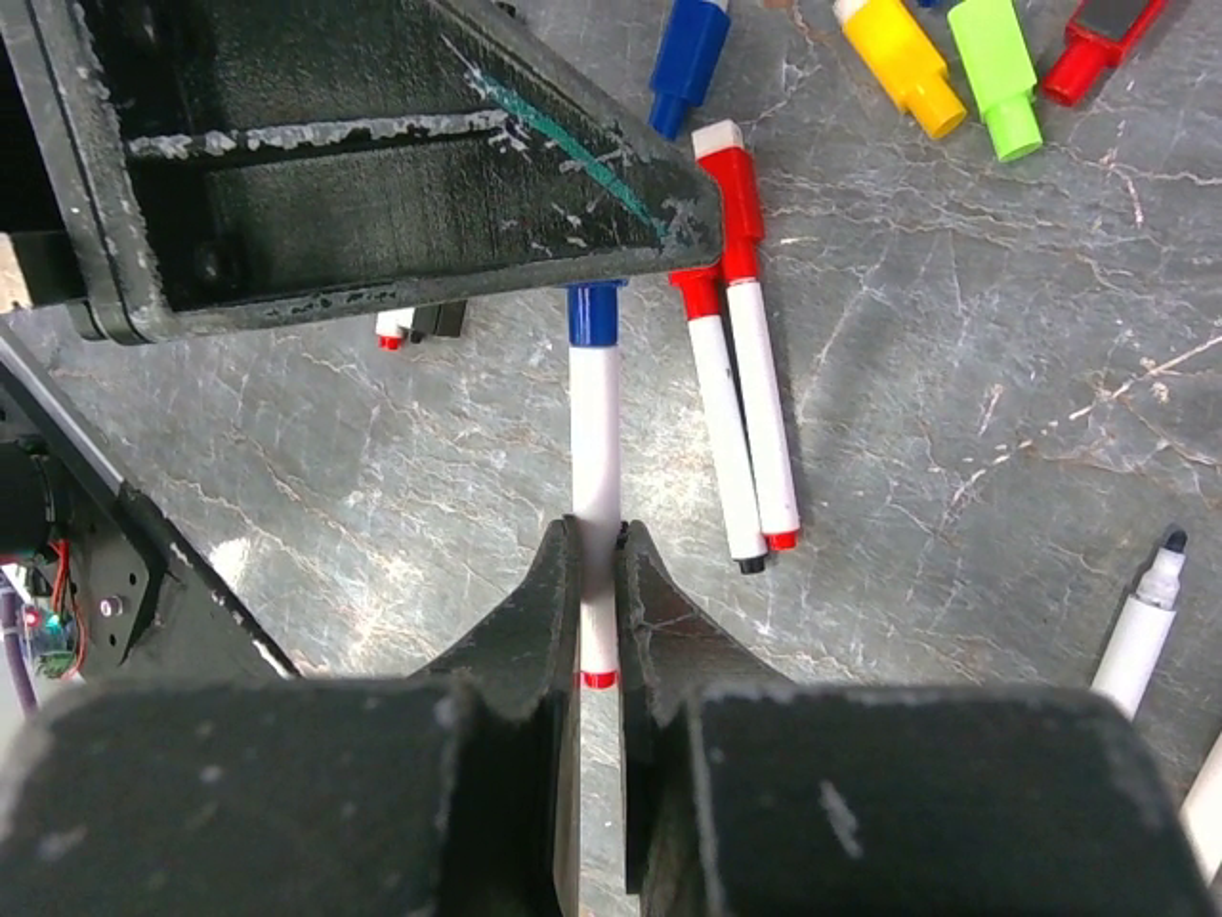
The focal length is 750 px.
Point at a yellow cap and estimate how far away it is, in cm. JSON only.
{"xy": [884, 33], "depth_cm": 17.1}
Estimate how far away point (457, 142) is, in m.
0.106
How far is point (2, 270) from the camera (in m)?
0.087
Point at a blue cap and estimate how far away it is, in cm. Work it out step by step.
Location: (694, 39)
Edges: (658, 57), (710, 74)
Size in the image = sqrt((710 - 658)^2 + (74 - 57)^2) = 55 px
Physical size ≈ 1.5 cm
Depth = focal length * physical size / size in the image = 750 * 1.5 / 55 = 20.5 cm
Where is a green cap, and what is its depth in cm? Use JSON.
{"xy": [986, 29], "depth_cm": 16.0}
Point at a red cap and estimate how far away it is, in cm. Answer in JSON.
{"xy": [697, 285], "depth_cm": 20.0}
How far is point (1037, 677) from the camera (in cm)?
17.8
